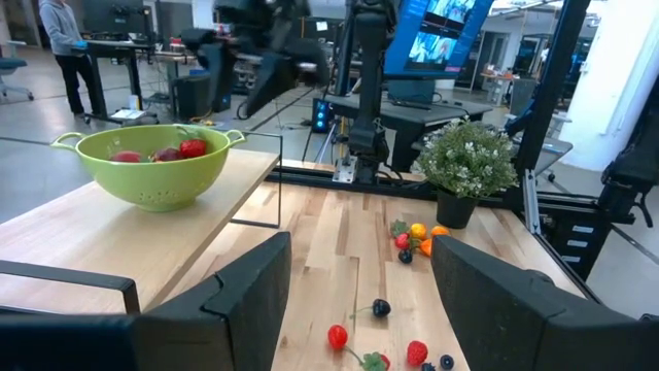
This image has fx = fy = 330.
Q: I need to know: is the spot at pixel (72,179) over 100 cm from the camera?
a. Yes b. No
A: a
Q: Where along the depth axis is the colander located at (154,164), counting from the camera?
a. 261 cm b. 63 cm c. 31 cm d. 128 cm
A: c
Q: Depth estimate for the person located at (63,41), please.
a. 664 cm b. 313 cm c. 147 cm
A: b
Q: Is distance camera to the spot at pixel (129,268) smaller than 40 cm?
a. No b. Yes
A: b
Q: which one is more distant the plant located at (465,160) or the spot at pixel (467,48)
a. the spot at pixel (467,48) b. the plant located at (465,160)
A: a
Q: Which is more close to camera, the spot at pixel (623,20) or the spot at pixel (60,210)?
a. the spot at pixel (60,210) b. the spot at pixel (623,20)
A: a
Q: With the spot at pixel (272,231) as zero, what's the depth of the spot at pixel (557,152)?
a. 29 cm b. 51 cm
A: b
Q: The plant located at (465,160) from the person located at (63,41), distance?
a. 1501 cm b. 620 cm c. 399 cm d. 965 cm
A: c
